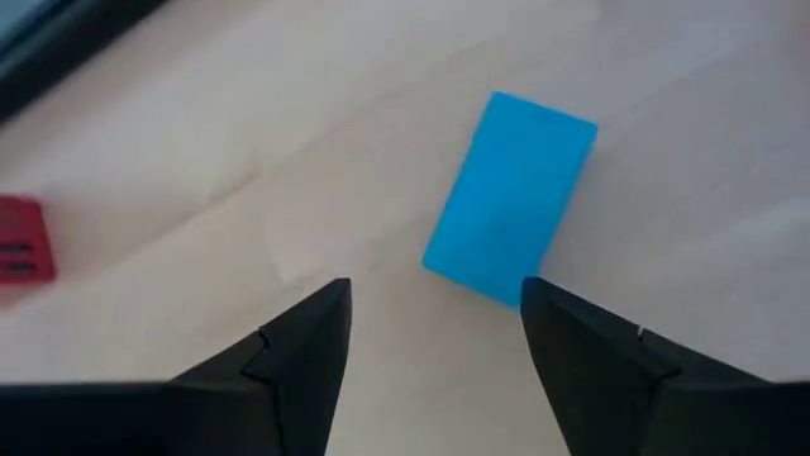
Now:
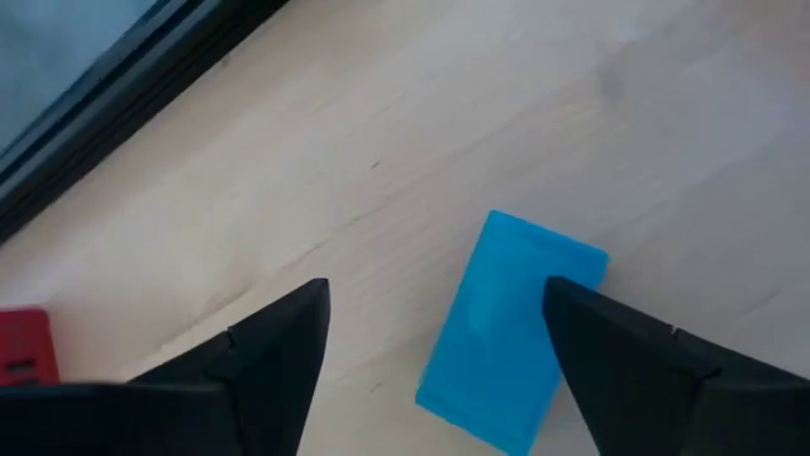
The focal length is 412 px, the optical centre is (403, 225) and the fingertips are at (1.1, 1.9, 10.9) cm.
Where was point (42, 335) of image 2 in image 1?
[36, 224]
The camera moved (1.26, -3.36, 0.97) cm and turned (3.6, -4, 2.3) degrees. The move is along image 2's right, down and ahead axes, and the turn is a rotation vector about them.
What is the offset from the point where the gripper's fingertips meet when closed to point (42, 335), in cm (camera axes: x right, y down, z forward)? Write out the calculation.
Match in image 1: (36, 224)
Lens distortion: small
Corrected for the turn = (36, 224) rotated by (-3.6, 4, -2.3) degrees = (84, 263)
Disparity in y = 263 − 335 = -72 px
Pixels from centre = 263 − 225 = 38 px
Depth = (focal length × move down − pixels from centre × move ahead) / disparity = (412 × (-3.36) − 38 × 0.97) / (-72) = (-1384.32 − 36.86) / (-72) = -1421.18 / (-72) = 19.7 cm
Right of the camera ≈ -17.5 cm
Down from the camera ≈ 5.3 cm
From the fingertips = (right, down, depth) − fingertips = (-17.5, 5.3, 19.7) − (1.1, 1.9, 10.9) = (-18.6, 3.4, 8.8) cm
If I closed now, would that point be between the fingertips? no
